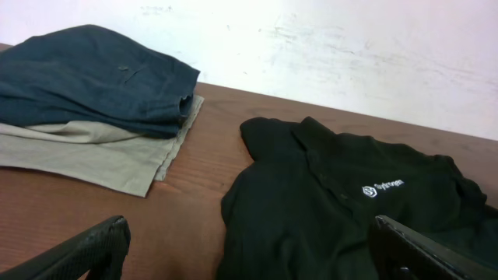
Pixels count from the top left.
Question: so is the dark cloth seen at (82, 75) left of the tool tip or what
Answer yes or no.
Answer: yes

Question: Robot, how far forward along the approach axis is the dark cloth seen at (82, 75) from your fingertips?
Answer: 26.3 cm

